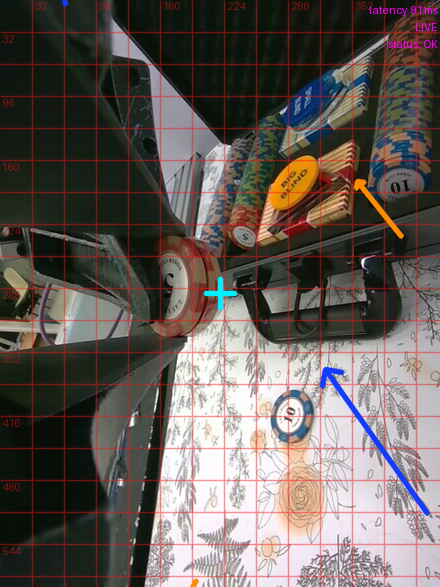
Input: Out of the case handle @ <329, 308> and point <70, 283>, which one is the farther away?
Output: the case handle @ <329, 308>
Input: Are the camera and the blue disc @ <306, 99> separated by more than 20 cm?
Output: yes
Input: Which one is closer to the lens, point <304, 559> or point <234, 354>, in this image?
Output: point <304, 559>
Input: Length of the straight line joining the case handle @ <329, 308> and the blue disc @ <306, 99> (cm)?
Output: 20.2 cm
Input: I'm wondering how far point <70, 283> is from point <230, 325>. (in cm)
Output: 24.0 cm
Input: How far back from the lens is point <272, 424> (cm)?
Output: 28.9 cm
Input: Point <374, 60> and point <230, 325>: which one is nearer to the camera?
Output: point <374, 60>
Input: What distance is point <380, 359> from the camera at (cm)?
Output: 24.6 cm
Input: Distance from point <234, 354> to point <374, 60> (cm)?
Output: 30.0 cm
